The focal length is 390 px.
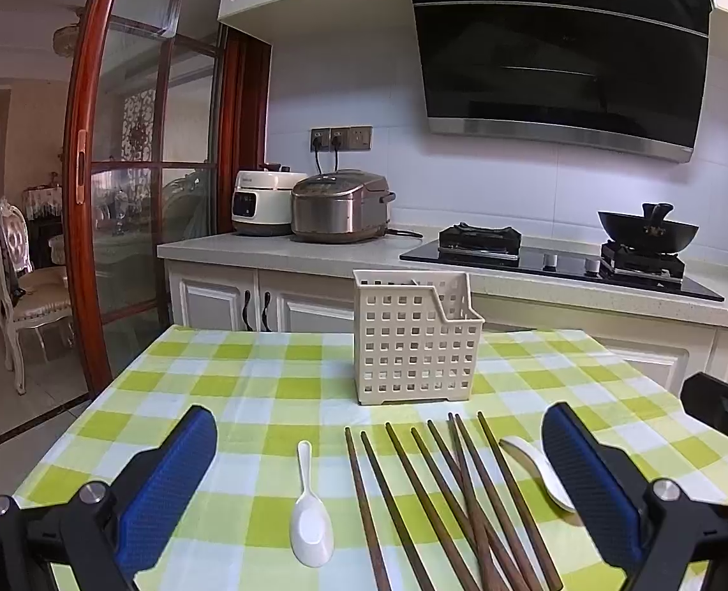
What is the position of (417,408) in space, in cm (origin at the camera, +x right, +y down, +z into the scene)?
(6.3, 13.4, 45.0)

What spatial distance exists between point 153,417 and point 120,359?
3.252 ft

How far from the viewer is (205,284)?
42.93 inches

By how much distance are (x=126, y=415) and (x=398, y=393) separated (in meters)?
0.330

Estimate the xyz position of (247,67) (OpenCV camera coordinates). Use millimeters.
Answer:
(-515, -987, 1449)

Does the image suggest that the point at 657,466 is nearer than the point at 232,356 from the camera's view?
Yes

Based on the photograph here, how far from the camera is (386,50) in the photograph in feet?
4.191

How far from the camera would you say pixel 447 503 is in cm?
29.4

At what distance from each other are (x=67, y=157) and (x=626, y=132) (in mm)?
1680

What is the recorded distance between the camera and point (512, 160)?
3.978 feet

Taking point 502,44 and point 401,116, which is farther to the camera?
point 401,116

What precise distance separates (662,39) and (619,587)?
4.090 ft

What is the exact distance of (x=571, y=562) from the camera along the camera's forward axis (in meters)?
0.215

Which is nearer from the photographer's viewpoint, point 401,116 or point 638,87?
point 638,87

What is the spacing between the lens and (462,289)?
0.499 m

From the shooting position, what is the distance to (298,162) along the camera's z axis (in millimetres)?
1525

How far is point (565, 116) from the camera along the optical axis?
3.271 ft

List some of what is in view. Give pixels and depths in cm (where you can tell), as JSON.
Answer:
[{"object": "glass sliding door", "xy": [151, 166]}, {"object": "green-and-white checked tablecloth", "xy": [229, 382], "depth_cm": 49.3}, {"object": "cream perforated utensil basket", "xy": [417, 338], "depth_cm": 43.6}, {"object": "gas hob", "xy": [561, 261]}]
